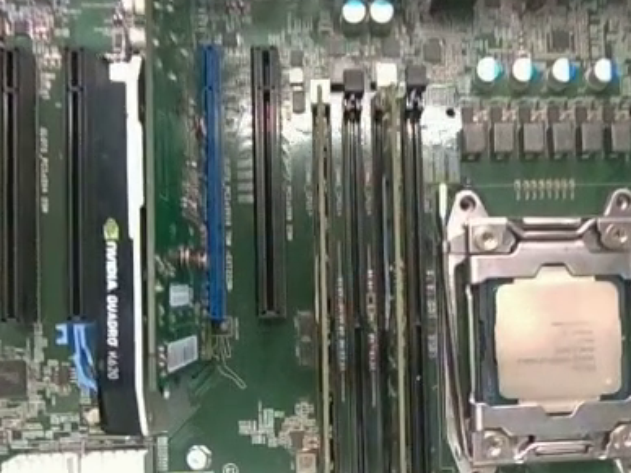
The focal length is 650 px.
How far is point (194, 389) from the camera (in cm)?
20.5
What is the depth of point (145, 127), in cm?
14.8
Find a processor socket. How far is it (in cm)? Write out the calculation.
Position in the image: (548, 334)
Endpoints: (544, 217), (559, 460)
Apparent size = √((559 − 544)² + (460 − 217)²) = 243 px
True size ≈ 8.3 cm
Distance from the camera = focal length × true size / apparent size = 650 × 8.3 / 243 = 22.2 cm
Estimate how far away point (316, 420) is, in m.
0.216
